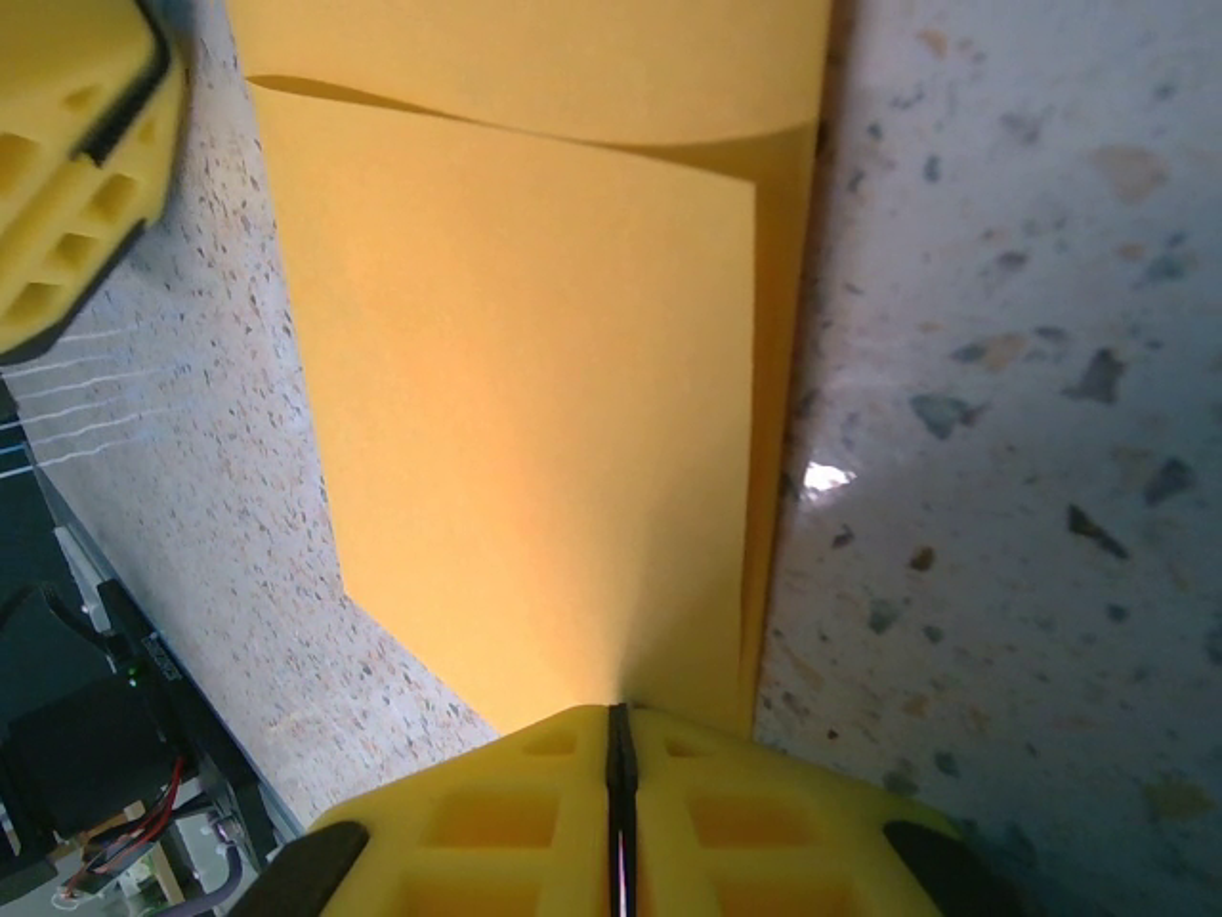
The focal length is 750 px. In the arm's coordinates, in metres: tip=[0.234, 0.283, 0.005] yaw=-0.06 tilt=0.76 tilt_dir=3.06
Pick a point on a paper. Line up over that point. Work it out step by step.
Paper: pixel (545, 319)
Where the gripper would land: (634, 736)
Gap right in the image ≈ -0.011 m
Gap up in the image ≈ 0.051 m
Image right, in the arm's axes = (cos(yaw), sin(yaw)) = (cos(-0.06), sin(-0.06)) = (0.998, -0.060)
Image up, in the arm's axes = (-sin(yaw), cos(yaw)) = (0.060, 0.998)
Move = gap right × image right + gap up × image up = -0.011 × (0.998, -0.060) + 0.051 × (0.060, 0.998) = (-0.008, 0.052) m
New position = tip + move = (0.234, 0.283) + (-0.008, 0.052) = (0.226, 0.335) m
Length of the move = √((-0.008)² + 0.052²) = 0.053 m
Lined up before moving (within 0.02 m)? 0.053 ≥ 0.02, so no
